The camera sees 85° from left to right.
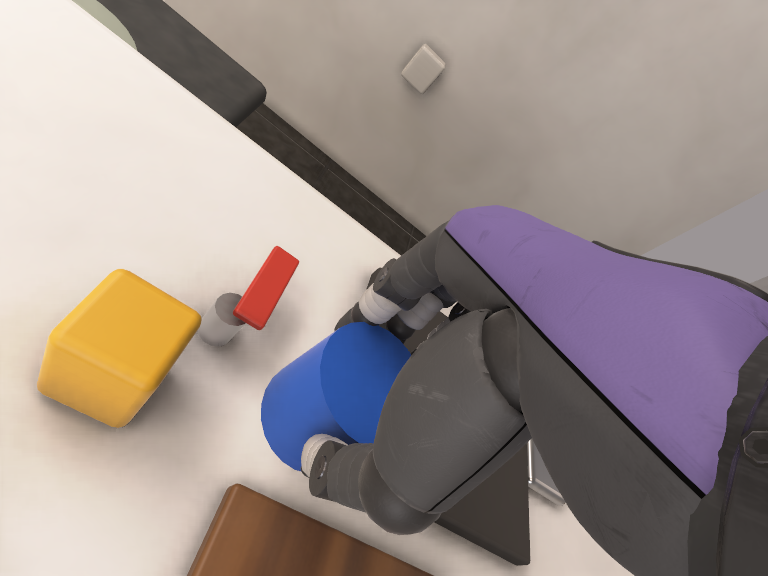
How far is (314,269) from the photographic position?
315mm

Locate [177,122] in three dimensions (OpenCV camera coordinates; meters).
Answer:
(-0.148, -0.119, 0.302)

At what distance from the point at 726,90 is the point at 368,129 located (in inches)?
45.44

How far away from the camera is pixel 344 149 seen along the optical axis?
66.62 inches

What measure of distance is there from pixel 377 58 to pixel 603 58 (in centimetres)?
71.6

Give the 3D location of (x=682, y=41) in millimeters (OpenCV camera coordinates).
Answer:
(871, -719, 1228)

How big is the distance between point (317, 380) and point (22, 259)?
16.3cm

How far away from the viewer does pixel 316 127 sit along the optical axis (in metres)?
1.65

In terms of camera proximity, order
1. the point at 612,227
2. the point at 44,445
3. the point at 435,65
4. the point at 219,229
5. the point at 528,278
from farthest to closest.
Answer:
the point at 612,227, the point at 435,65, the point at 219,229, the point at 44,445, the point at 528,278

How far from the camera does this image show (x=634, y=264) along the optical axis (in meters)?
0.07

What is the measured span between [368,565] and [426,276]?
16.8 cm

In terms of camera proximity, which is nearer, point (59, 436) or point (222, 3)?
point (59, 436)

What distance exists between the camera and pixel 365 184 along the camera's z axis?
178.3 cm

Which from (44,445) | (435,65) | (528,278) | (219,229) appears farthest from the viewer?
(435,65)

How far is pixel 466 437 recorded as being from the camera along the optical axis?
8.2 centimetres

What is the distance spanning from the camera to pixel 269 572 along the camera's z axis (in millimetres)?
191

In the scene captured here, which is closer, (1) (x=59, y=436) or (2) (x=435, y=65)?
(1) (x=59, y=436)

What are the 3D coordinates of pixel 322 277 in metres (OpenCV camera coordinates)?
(-0.046, -0.008, 0.316)

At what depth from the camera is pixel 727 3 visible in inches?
45.32

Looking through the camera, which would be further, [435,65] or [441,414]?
[435,65]

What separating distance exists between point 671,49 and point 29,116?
1580 millimetres

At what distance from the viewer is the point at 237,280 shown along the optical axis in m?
0.27

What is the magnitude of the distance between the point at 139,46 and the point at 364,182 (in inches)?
49.47
